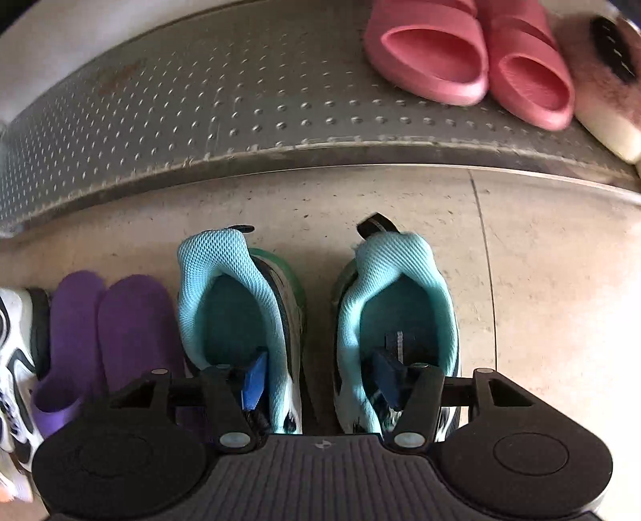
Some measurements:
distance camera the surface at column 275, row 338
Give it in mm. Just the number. 130
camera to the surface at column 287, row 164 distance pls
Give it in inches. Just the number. 9.1
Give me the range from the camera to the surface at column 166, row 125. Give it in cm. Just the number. 23.7
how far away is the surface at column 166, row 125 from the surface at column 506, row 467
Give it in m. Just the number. 0.333
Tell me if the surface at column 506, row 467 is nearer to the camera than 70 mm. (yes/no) yes
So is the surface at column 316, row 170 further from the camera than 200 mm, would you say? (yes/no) yes
